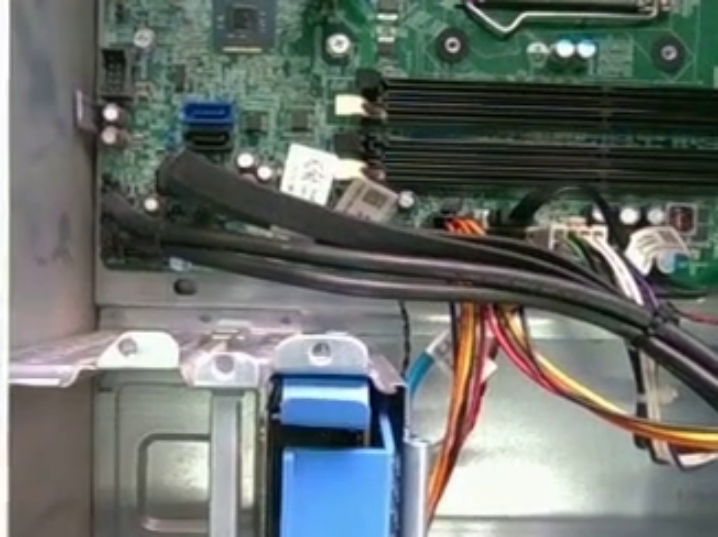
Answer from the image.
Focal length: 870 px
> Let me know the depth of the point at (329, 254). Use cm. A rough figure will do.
About 24 cm.
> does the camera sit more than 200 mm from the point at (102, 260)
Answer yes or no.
Yes
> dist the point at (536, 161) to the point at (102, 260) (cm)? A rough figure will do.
I'd say 16 cm.
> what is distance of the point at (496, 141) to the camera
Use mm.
Estimated at 304 mm.
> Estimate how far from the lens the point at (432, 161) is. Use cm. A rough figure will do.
Its depth is about 30 cm.
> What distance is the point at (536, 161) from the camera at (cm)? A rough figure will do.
The depth is 30 cm.
